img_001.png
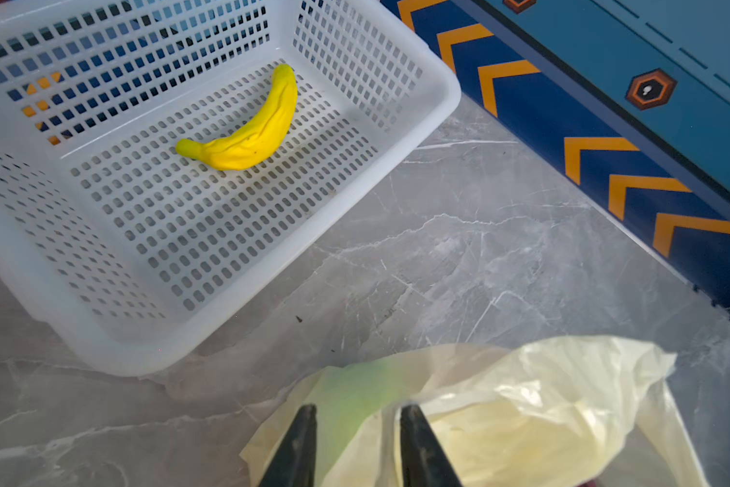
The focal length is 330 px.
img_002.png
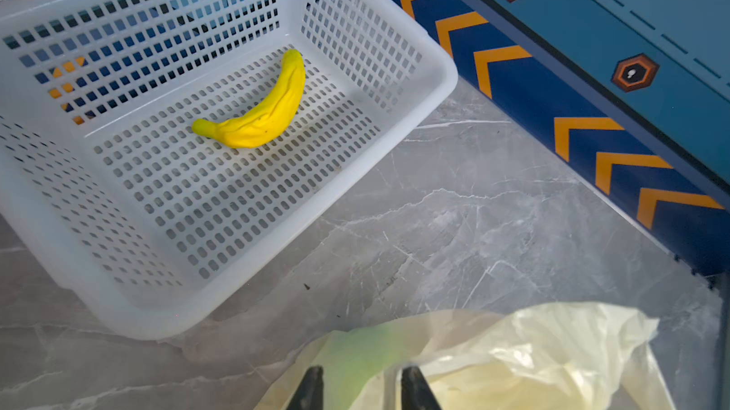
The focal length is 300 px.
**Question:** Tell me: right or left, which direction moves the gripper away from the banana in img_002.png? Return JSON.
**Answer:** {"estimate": "right"}

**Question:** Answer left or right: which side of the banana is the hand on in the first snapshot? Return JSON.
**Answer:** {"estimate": "right"}

